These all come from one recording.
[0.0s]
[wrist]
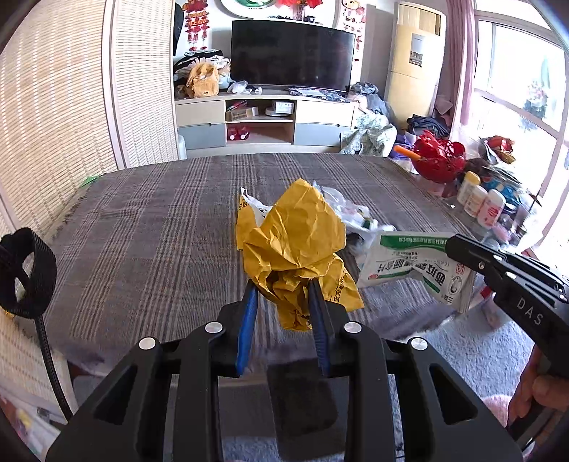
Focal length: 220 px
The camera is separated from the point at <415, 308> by 10.4 inches.
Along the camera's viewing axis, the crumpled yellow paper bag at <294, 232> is 4.3 inches out.
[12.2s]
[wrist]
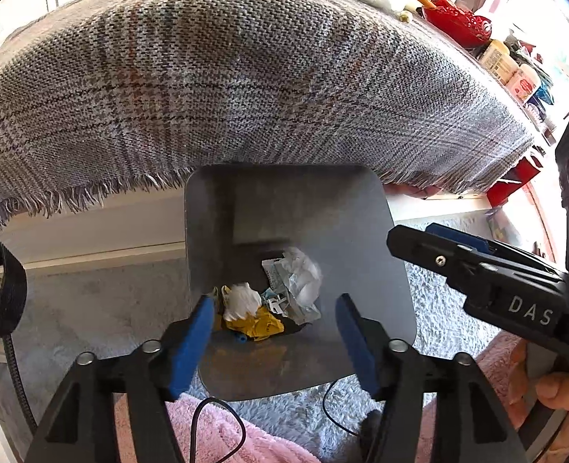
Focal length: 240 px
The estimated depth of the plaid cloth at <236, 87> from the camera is 4.6 inches.
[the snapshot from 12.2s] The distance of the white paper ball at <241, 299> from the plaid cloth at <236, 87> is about 5.5 inches.
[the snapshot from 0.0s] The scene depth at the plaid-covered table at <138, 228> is 13.7 inches.
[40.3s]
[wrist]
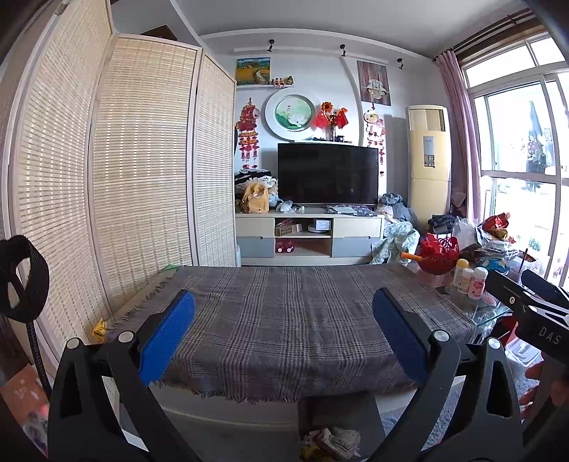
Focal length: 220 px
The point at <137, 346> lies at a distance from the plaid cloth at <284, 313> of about 21.2 inches.
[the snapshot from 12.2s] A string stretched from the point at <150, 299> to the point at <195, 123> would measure 12.9 inches.
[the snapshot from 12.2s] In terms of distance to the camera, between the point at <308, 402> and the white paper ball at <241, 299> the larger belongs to the point at <308, 402>.
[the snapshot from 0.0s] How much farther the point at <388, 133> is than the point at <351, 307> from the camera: 52.6 inches.
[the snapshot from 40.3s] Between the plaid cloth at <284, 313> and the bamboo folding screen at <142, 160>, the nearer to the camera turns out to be the plaid cloth.
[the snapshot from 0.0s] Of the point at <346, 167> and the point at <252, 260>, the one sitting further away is the point at <346, 167>.
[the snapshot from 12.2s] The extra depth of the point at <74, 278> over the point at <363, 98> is 6.7 inches.
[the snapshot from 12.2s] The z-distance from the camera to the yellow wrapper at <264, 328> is 6.6 inches.
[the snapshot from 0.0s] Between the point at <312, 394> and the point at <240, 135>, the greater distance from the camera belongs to the point at <240, 135>.
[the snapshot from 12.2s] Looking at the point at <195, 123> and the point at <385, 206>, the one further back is the point at <385, 206>.
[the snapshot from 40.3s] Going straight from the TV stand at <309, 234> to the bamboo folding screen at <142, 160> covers 59.1 inches.
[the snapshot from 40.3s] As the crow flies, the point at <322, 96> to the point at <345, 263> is 72.1 inches.
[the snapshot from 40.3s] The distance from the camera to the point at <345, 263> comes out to 76.9 inches.
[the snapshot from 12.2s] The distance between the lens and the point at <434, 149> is 8.6 inches.
